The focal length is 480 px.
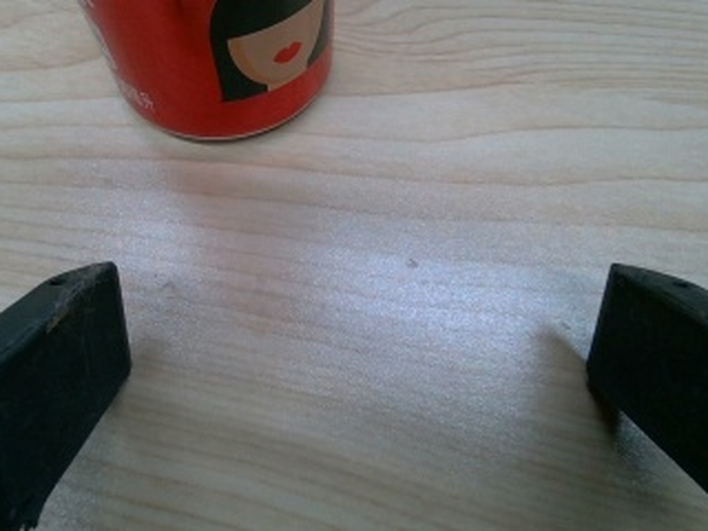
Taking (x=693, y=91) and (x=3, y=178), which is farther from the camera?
(x=693, y=91)

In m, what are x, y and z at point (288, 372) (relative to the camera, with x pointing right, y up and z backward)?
(-0.013, -0.022, -0.096)

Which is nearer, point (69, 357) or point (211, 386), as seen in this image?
point (69, 357)

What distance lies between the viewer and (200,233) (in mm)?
108

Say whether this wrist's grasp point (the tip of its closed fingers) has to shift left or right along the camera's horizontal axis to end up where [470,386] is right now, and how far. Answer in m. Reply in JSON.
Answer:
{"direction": "right", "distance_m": 0.023}

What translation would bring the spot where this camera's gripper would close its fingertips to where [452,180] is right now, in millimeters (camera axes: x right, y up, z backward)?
(24, 27, -6)

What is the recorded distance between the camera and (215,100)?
0.10 m

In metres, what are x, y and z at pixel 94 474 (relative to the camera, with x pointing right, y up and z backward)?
(-0.048, -0.039, -0.085)

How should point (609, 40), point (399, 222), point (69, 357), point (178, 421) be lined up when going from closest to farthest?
1. point (69, 357)
2. point (178, 421)
3. point (399, 222)
4. point (609, 40)

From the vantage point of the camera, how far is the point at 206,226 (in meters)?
0.11

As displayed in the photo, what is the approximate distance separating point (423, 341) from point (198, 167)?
0.221 feet

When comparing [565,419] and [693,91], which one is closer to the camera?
[565,419]

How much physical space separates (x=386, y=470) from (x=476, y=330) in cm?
3.4

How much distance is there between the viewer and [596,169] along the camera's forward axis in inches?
4.84

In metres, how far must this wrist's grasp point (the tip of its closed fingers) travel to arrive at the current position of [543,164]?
0.06

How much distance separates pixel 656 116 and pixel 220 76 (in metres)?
0.11

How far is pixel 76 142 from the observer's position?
0.12 m

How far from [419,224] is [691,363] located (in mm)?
58

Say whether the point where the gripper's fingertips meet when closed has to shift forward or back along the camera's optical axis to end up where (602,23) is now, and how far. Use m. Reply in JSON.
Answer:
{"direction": "forward", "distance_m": 0.033}

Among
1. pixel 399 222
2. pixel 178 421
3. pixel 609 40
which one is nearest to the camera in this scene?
pixel 178 421

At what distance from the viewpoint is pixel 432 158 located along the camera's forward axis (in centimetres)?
12.1

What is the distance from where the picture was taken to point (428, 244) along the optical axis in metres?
0.11

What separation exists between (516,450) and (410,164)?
6.7cm

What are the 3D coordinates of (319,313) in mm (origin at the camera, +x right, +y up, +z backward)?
(-7, -10, -102)

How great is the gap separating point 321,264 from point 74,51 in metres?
0.10

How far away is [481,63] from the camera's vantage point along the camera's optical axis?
0.446ft

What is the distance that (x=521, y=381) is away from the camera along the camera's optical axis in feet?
0.33
